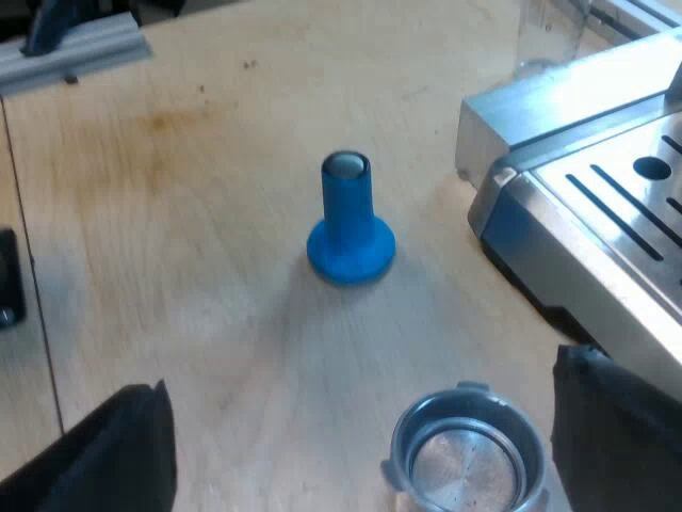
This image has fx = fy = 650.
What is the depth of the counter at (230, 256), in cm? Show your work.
True size ≈ 27.1 cm
Edge pixels: (21, 256), (483, 256)
Size in the image = 483 - 21 = 462 px
Distance = focal length · true size / size in the image = 650 · 27.1 / 462 = 38.1 cm
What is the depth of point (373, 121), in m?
0.465
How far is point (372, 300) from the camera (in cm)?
35.6
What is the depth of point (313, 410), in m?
0.313
